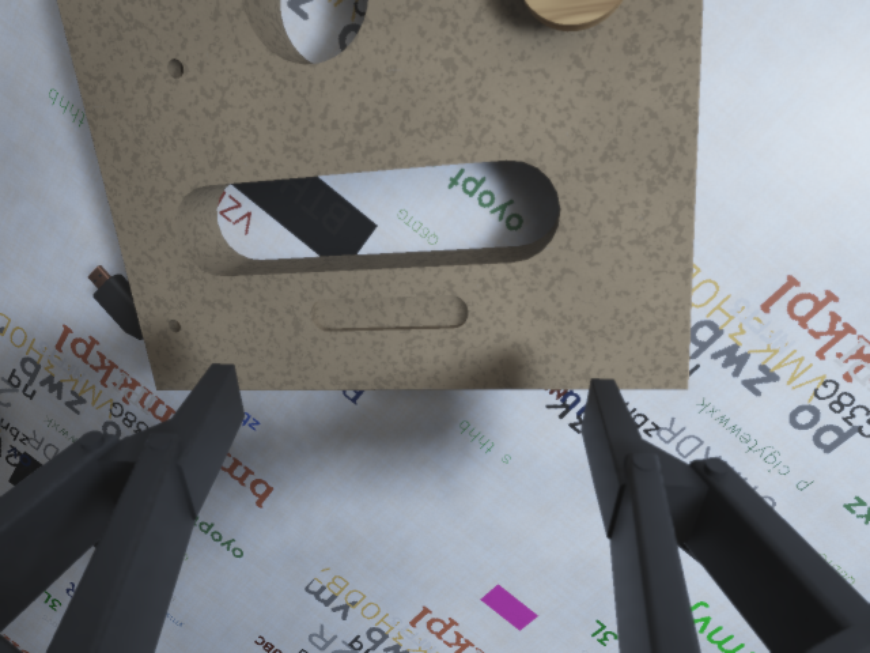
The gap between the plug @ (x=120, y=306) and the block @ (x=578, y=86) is 1 cm.
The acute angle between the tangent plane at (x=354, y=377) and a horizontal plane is 0 deg.
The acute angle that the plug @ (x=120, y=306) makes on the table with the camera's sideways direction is 50 deg.
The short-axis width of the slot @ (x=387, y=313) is 1 cm.
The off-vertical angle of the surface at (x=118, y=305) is 89 deg.
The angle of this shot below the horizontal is 68 deg.
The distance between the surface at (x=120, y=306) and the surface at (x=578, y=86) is 19 cm.
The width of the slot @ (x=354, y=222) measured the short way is 3 cm.
